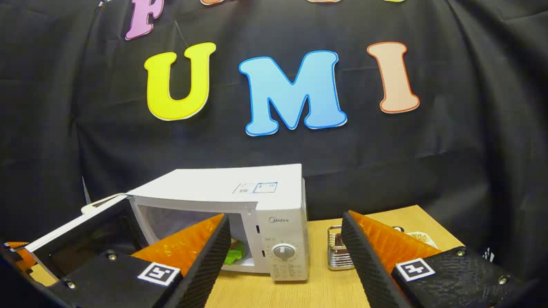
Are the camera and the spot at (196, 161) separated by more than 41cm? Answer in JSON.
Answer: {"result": true}
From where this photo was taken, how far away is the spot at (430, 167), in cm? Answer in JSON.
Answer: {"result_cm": 66.8}
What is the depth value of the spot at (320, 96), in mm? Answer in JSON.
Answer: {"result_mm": 703}
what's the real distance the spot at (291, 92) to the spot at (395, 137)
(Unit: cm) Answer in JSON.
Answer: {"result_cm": 40.3}
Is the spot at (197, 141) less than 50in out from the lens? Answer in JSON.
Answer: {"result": true}
